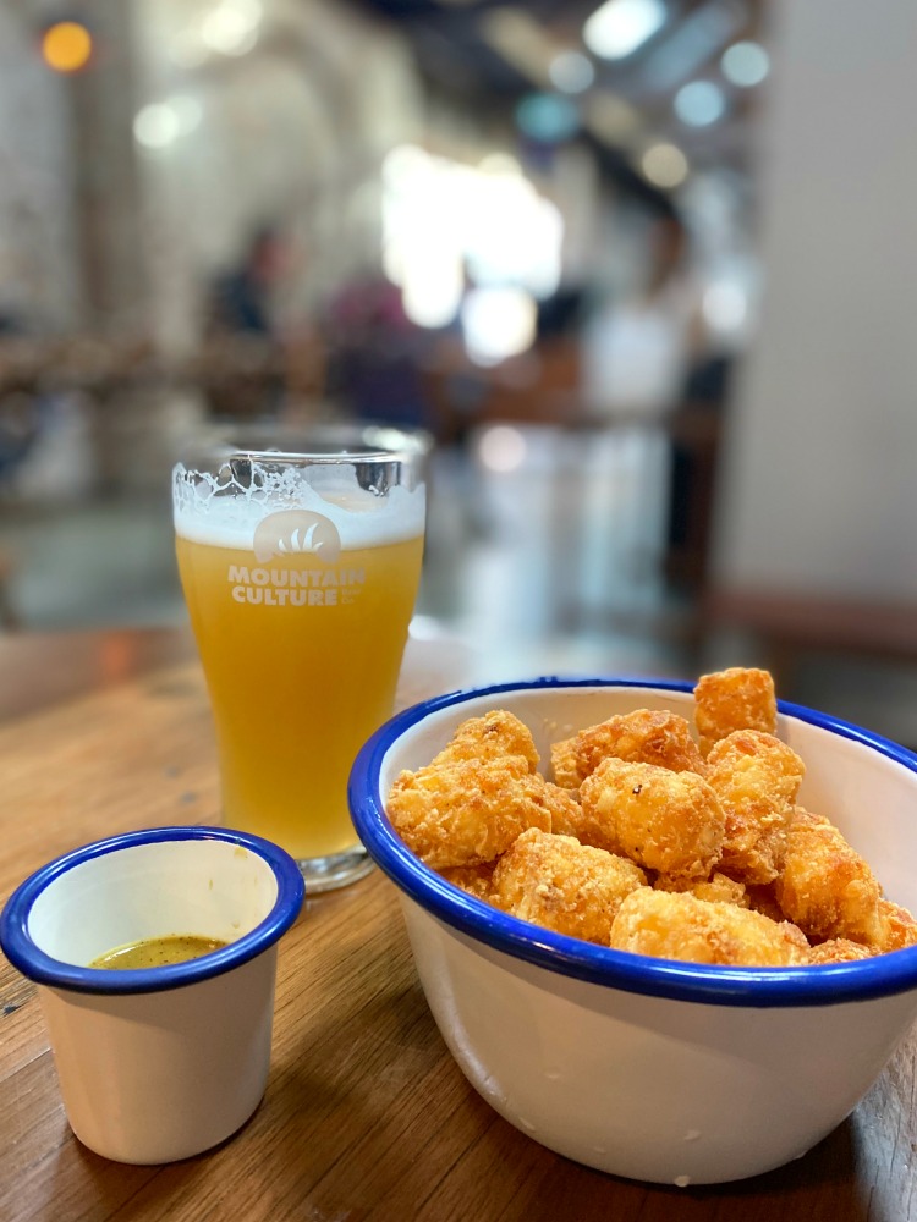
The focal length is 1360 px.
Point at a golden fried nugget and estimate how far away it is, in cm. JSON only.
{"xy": [704, 931], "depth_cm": 29.3}
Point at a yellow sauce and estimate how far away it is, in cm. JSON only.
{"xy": [158, 952], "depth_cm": 33.7}
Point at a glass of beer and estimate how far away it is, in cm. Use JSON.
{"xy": [301, 615], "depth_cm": 40.1}
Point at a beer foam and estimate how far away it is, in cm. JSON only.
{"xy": [292, 490], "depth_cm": 39.2}
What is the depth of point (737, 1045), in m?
0.28
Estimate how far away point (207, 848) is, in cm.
34.7
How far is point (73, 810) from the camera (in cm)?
45.9
